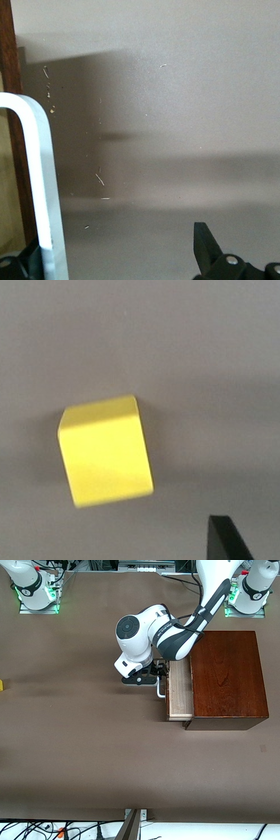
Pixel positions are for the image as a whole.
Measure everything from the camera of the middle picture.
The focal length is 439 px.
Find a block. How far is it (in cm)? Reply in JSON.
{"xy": [106, 451], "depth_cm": 26.0}
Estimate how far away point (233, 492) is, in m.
0.310
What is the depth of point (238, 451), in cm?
30.5
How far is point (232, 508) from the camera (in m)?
0.313
